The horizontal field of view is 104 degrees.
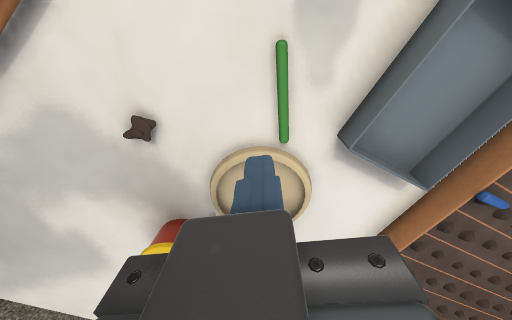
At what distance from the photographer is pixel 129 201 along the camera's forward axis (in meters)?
0.334

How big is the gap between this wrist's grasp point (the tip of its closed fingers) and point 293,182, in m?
0.158

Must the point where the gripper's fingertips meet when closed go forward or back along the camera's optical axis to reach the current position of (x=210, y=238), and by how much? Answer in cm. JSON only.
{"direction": "back", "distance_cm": 10.8}

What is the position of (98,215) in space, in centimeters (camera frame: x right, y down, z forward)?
(-27.5, 9.7, 35.1)

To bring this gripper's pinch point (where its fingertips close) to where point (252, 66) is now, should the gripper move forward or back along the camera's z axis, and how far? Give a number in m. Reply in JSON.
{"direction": "forward", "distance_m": 0.074}

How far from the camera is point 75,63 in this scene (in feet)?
0.767

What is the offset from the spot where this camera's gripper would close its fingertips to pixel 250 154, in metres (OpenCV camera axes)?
(-0.012, -0.016, 0.114)

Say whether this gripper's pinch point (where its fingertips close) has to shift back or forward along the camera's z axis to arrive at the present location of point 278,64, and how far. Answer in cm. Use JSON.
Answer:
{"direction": "forward", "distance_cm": 6.3}

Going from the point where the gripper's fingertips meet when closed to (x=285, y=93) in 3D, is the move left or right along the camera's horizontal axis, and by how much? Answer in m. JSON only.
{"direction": "right", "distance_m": 0.030}

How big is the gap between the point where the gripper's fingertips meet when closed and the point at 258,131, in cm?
12.2

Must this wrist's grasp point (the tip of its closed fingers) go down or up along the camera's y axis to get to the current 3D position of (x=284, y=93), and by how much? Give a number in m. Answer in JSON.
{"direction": "up", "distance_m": 0.086}

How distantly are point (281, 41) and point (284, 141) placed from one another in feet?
0.373

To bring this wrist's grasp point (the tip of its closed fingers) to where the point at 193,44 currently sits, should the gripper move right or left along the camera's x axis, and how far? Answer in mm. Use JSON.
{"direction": "left", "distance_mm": 73}

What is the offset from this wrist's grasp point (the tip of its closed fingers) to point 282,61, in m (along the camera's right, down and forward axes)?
(0.025, -0.115, 0.060)

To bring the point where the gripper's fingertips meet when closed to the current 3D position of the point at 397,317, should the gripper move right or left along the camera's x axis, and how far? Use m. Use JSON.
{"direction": "right", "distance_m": 0.029}

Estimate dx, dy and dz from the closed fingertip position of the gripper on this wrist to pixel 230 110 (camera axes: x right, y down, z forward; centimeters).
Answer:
(-3.7, -7.2, 9.9)

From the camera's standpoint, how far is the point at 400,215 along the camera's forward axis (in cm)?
33.7

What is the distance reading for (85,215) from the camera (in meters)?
0.351
